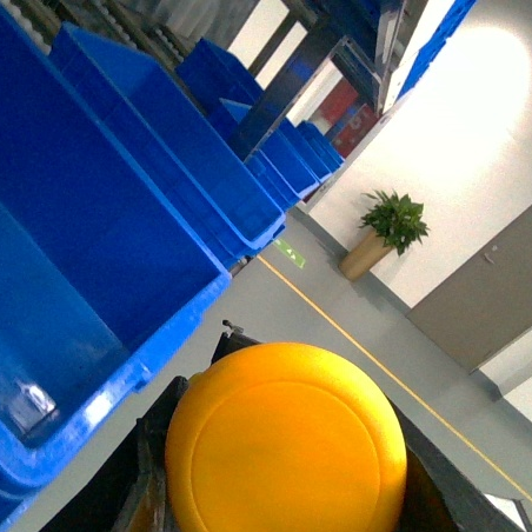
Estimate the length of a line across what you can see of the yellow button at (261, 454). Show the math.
Actual size ~ 3.6 cm
Edges: (166, 454), (405, 454)
Size in the image = 405 - 166 = 239 px
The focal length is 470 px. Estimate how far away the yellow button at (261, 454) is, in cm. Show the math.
Depth = focal length * actual size / size in the image = 470 * 3.6 / 239 = 7.1 cm
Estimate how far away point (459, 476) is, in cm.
6.9
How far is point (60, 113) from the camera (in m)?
0.496
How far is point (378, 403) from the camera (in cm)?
7.2
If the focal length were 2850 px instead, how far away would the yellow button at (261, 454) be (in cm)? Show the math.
Depth = focal length * actual size / size in the image = 2850 * 3.6 / 239 = 42.9 cm
